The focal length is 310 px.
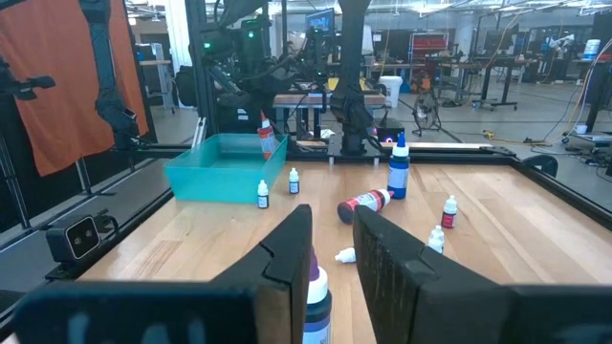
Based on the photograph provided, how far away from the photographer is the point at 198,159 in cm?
68.8

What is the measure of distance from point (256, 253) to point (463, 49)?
15.254 feet

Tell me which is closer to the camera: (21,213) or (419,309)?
(419,309)

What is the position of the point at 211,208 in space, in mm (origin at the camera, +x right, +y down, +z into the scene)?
(-162, 65, 539)

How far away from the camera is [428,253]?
0.07 metres

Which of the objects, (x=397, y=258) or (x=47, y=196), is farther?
(x=47, y=196)

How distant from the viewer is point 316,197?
1.906ft

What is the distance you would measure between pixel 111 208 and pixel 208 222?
7.161 ft

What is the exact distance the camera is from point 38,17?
5.726 feet

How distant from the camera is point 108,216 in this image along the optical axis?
1.489 ft

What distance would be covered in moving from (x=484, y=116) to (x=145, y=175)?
3.95 meters

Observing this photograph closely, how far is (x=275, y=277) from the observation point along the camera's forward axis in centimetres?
6.0

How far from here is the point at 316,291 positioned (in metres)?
0.21

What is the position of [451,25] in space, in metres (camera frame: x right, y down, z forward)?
(1.817, -1.812, 3.837)

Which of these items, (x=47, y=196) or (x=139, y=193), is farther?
(x=139, y=193)

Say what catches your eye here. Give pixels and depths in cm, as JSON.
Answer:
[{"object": "violet-capped bottle", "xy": [316, 292], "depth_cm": 21.5}]

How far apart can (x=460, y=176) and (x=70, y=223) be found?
690 millimetres

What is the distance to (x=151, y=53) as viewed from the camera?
405.6 centimetres
